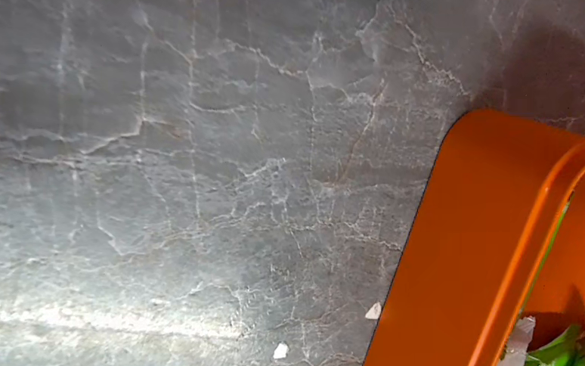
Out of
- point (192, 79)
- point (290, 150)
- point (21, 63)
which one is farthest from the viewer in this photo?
point (290, 150)

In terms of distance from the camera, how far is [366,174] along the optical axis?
20.6 cm

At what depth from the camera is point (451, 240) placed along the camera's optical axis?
0.672 feet

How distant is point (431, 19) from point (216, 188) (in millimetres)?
101

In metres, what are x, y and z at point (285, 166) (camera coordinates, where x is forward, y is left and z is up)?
(0.186, 0.002, 0.005)

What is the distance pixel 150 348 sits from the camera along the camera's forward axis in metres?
0.182

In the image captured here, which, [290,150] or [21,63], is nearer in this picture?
[21,63]

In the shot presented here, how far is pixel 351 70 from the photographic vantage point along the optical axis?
0.616ft

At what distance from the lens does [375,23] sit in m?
0.187

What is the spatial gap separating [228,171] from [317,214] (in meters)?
0.042

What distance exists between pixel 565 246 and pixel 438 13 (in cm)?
16.5

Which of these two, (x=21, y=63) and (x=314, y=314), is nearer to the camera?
(x=21, y=63)

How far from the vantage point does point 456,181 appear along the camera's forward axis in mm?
208

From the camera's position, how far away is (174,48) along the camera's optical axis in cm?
15.7

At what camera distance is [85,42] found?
0.477 ft

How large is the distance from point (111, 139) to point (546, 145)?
14.9 cm

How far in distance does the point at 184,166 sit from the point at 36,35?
0.174 ft

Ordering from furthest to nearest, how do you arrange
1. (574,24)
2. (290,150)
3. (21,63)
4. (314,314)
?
(574,24)
(314,314)
(290,150)
(21,63)

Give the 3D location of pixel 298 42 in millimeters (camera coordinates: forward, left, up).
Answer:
(175, -2, 43)

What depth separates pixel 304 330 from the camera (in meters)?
0.214

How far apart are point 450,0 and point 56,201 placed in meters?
0.155

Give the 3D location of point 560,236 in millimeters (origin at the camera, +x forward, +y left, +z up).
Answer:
(281, -151, -29)

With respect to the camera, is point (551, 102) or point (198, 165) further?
point (551, 102)
